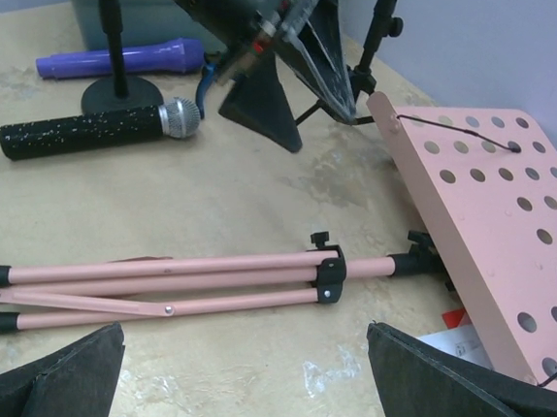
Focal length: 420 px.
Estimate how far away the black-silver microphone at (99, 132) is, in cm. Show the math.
Actual size ≈ 4.0 cm
Edge pixels: (97, 113), (101, 147)
Apparent size = √((101 − 97)² + (147 − 113)²) = 34 px
Distance from the camera = focal length × actual size / apparent size = 420 × 4.0 / 34 = 49.4 cm
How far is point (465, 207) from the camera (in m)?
0.45
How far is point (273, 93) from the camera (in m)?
0.37
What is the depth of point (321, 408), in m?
0.37
